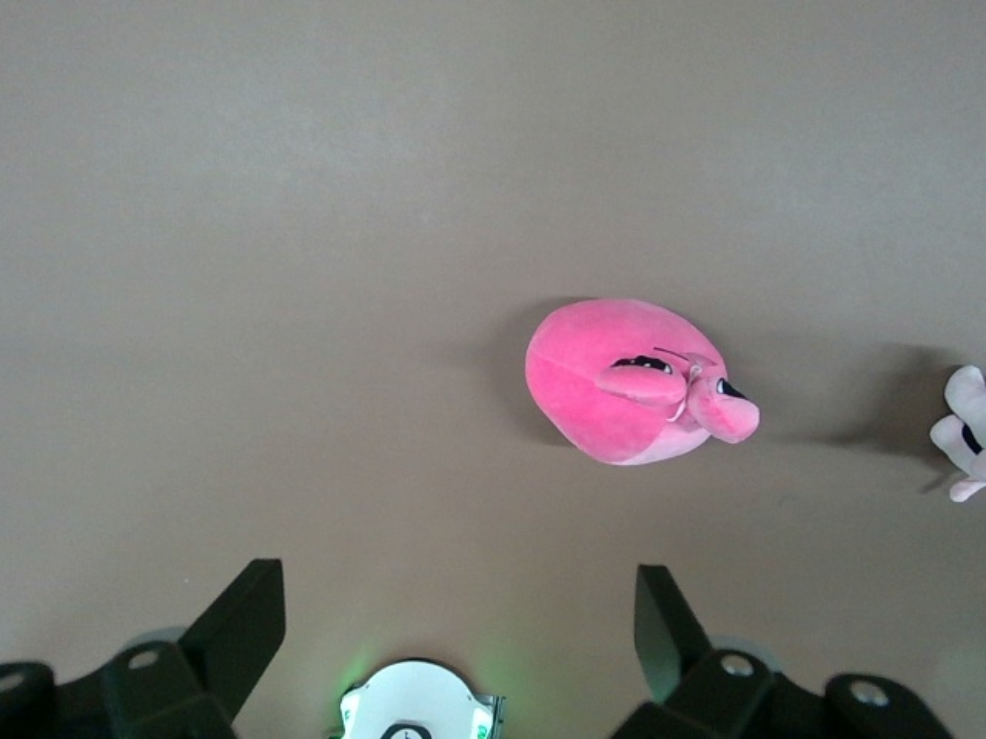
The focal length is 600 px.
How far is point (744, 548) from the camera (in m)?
0.647
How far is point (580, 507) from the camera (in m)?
0.645
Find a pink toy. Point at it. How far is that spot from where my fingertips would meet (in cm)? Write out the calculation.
Where the fingertips would meet: pixel (460, 601), depth ≈ 16.4 cm
Pink toy: pixel (624, 376), depth ≈ 43.4 cm
Ahead = object depth − fingertip depth = 43.4 − 16.4 = 27.0 cm
Right of the fingertips ≈ 10.3 cm
Down from the fingertips ≈ -6.2 cm
Straight-line distance = √(ahead² + right² + down²) = √(27.0² + 10.3² + (-6.2)²) = 29.6 cm
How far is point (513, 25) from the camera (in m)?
0.531
